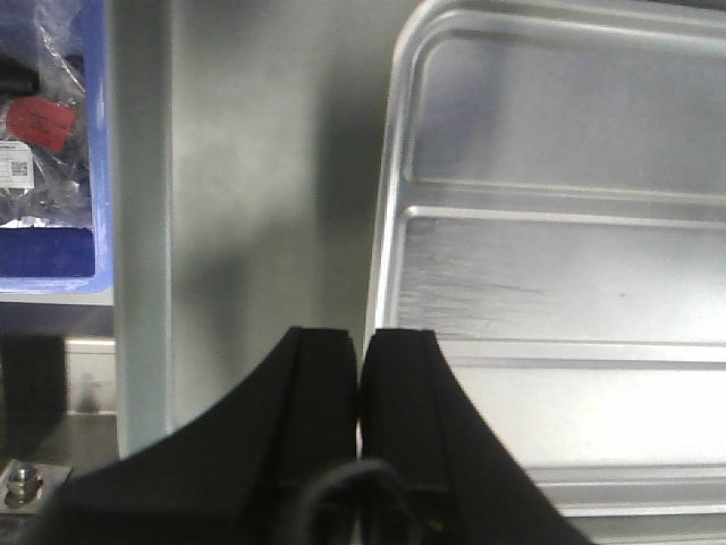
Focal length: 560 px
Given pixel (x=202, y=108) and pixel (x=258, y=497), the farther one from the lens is pixel (x=202, y=108).
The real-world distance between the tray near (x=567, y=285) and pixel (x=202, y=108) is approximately 12 centimetres.
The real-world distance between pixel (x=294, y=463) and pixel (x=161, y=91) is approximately 11 centimetres.
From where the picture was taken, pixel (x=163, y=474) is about 6 centimetres away.
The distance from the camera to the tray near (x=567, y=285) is 17 centimetres.
